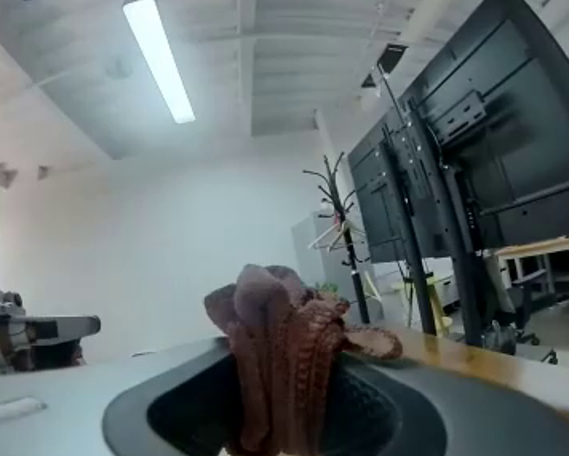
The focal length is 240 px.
Point to the cloth.
=> column 280, row 372
